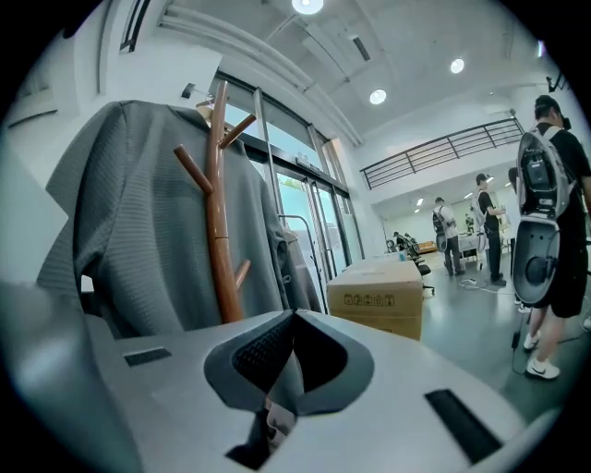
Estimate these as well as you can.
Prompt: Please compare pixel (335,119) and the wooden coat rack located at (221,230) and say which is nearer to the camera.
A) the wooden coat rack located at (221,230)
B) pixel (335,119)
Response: A

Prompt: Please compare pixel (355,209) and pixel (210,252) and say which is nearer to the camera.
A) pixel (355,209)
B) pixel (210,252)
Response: B

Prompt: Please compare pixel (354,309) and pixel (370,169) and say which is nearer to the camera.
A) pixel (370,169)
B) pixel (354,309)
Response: B

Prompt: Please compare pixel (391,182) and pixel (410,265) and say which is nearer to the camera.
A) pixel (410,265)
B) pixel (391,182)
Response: A

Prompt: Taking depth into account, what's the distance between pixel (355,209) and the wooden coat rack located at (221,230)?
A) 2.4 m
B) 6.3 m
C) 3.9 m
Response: C

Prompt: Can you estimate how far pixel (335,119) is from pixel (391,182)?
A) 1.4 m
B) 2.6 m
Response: B

